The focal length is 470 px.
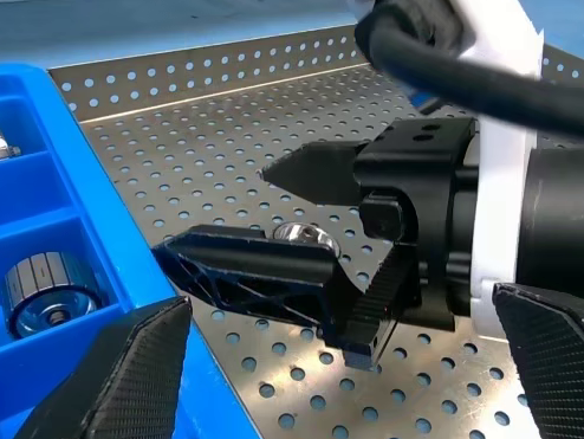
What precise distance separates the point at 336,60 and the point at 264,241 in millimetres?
347

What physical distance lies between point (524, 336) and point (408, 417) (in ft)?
0.36

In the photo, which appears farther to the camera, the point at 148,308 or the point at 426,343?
the point at 426,343

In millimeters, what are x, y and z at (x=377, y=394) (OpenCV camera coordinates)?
(36, 74, 191)

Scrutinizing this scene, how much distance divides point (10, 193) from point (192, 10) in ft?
1.38

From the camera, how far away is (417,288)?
0.449 ft

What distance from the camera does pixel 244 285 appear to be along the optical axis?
137 millimetres

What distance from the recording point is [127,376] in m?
0.07

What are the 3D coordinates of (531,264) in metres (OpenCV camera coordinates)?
(0.060, 0.011, 0.114)

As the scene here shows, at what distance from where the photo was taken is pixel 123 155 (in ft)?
1.02

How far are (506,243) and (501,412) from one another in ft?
0.37

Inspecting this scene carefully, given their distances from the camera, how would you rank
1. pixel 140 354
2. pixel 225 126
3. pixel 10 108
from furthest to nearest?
pixel 225 126, pixel 10 108, pixel 140 354

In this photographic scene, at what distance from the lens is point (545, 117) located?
78 mm

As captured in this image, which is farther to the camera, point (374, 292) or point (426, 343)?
point (426, 343)

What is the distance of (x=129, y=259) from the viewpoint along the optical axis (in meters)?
0.15

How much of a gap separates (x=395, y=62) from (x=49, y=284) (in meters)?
0.14

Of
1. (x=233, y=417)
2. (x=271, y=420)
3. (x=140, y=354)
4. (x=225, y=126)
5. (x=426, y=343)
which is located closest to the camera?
(x=140, y=354)

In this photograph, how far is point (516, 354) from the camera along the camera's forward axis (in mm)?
95

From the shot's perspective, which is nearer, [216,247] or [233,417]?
[233,417]

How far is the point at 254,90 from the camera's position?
406 mm

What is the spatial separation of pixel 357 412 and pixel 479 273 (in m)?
0.10

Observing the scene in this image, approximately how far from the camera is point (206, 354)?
0.13 metres

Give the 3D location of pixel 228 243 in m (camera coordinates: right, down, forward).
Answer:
(-0.019, 0.007, 0.142)
